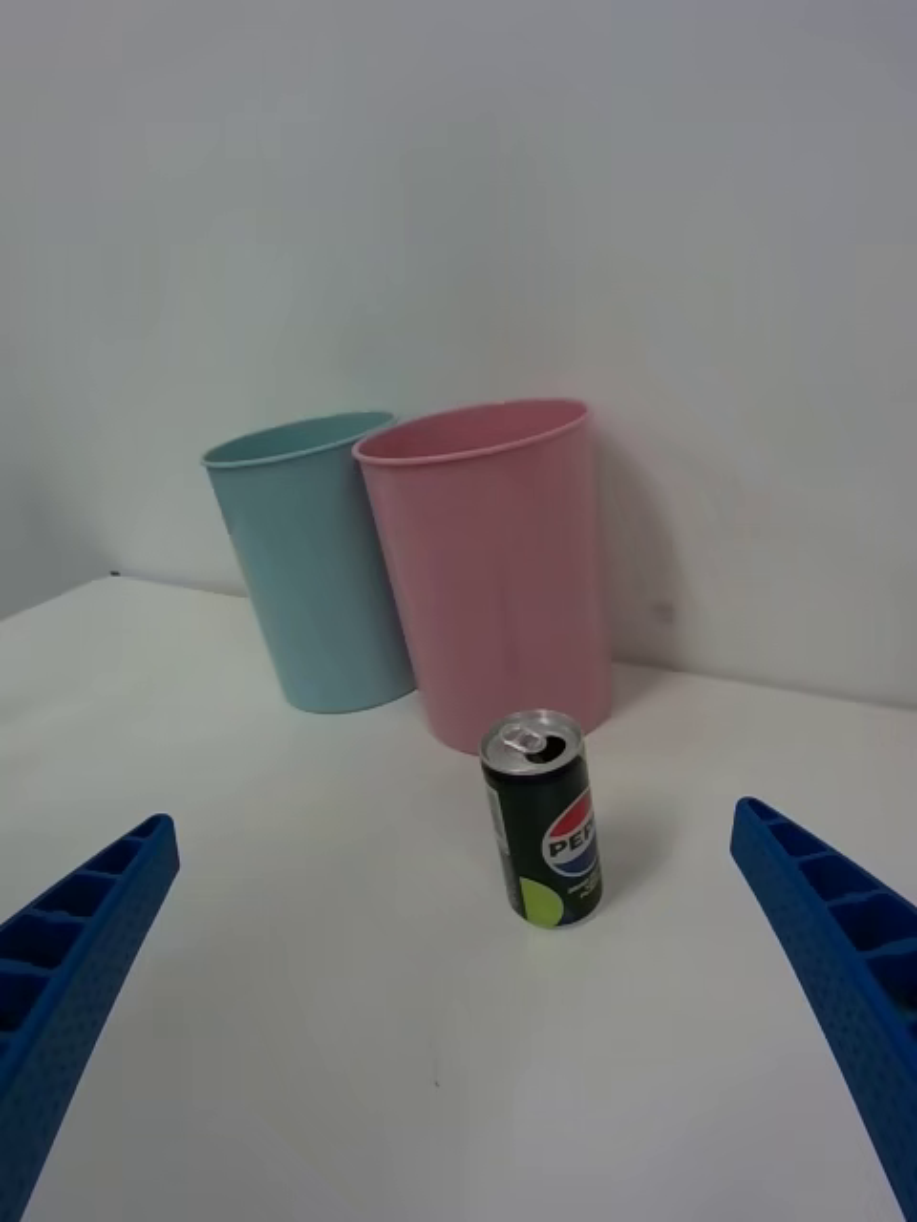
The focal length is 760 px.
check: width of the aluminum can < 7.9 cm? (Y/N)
Y

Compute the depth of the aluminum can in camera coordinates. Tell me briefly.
Somewhere near 36.1 cm.

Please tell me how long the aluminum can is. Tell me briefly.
I make the aluminum can about 11.4 cm.

